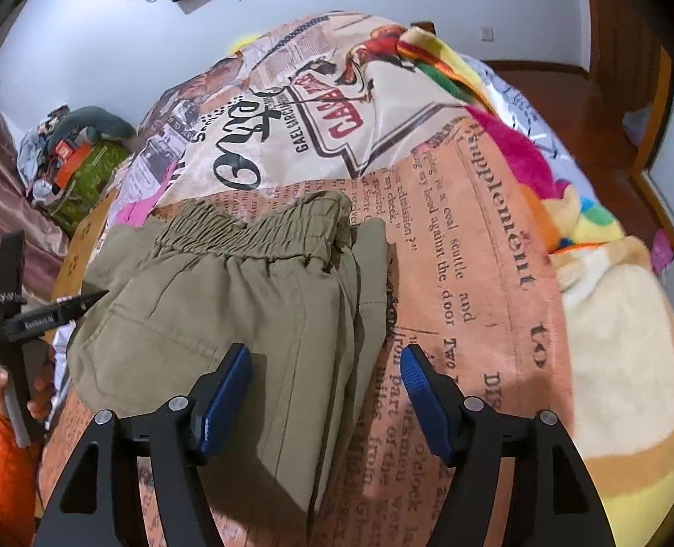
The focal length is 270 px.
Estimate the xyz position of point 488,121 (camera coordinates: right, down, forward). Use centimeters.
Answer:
(14.4, -14.4, 20.2)

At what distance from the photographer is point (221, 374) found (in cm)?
8.8

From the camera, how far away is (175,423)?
60 mm

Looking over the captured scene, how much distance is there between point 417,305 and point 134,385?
0.17 m

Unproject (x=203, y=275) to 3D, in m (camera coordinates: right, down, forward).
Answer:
(-0.080, 0.001, 0.151)

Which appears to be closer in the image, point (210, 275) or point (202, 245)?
point (210, 275)

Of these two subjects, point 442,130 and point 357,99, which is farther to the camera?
point 357,99

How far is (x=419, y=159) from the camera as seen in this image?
21.7 cm

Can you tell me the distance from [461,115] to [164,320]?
28.7cm

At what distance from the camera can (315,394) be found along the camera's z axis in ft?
0.36

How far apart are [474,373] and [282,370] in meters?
0.10

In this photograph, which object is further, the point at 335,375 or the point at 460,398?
the point at 335,375

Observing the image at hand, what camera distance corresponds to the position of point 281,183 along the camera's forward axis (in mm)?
266

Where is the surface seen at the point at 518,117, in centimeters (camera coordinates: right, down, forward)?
(20.0, -17.1, 21.5)

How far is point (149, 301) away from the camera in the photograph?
14.0 centimetres

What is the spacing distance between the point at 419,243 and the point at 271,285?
0.11 metres

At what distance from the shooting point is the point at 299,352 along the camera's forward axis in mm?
121

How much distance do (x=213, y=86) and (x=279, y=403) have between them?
0.70 m

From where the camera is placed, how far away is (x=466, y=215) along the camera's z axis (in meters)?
0.18

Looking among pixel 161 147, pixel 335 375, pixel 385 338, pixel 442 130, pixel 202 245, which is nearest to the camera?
pixel 335 375

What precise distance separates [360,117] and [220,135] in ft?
0.59

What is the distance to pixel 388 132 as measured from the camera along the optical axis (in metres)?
0.23

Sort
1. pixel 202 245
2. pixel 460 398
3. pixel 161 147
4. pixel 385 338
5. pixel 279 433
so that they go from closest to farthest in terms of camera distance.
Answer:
pixel 460 398, pixel 279 433, pixel 385 338, pixel 202 245, pixel 161 147
